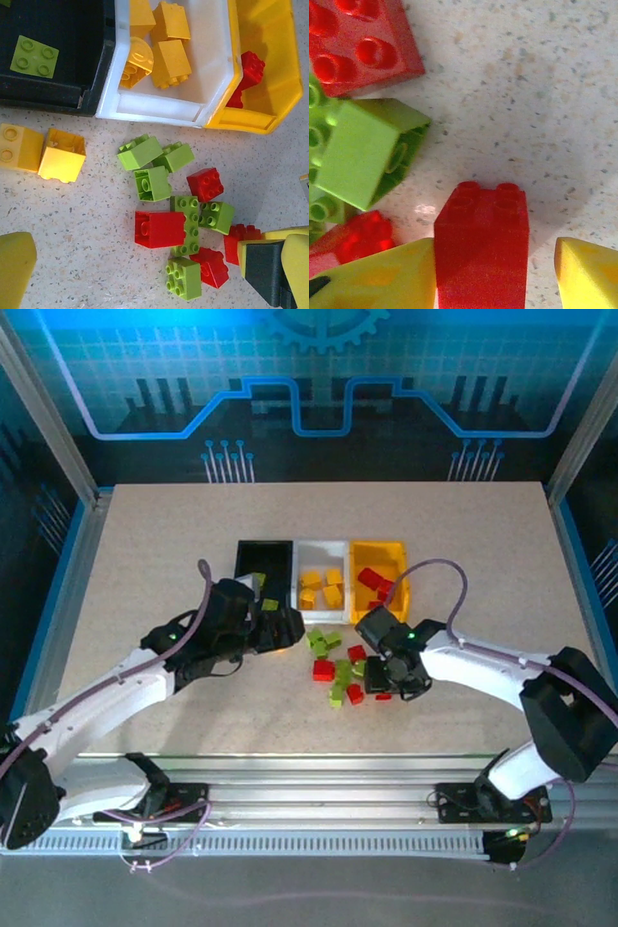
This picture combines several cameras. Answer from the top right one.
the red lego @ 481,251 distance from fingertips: 1.3 centimeters.
